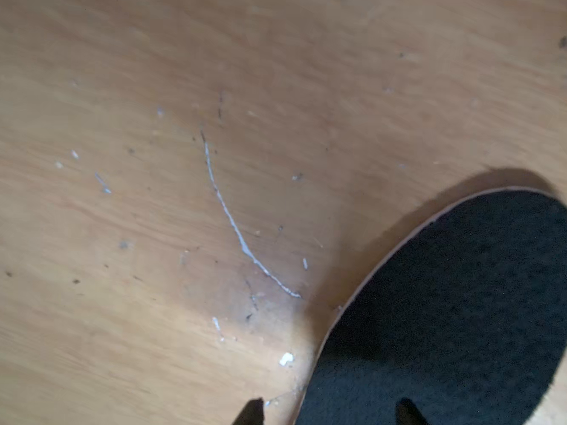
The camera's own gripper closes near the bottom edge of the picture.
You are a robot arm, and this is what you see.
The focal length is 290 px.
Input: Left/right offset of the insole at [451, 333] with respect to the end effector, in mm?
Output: Right 48 mm.
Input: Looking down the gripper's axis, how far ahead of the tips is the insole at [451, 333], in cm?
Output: ~2 cm.
